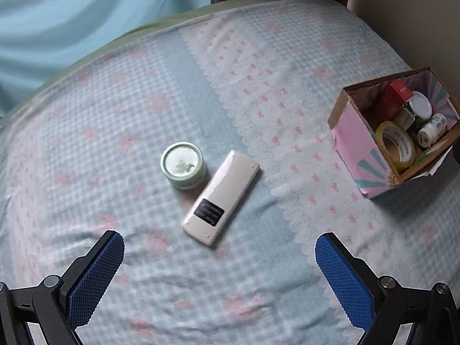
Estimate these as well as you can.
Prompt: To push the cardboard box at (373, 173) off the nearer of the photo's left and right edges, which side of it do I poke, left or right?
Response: left

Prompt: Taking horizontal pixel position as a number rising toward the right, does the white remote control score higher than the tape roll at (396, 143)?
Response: no

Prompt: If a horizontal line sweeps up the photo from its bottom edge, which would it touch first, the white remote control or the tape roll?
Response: the white remote control

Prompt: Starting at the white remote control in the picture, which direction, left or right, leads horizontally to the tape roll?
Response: right

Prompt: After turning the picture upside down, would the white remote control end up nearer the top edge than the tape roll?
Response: yes

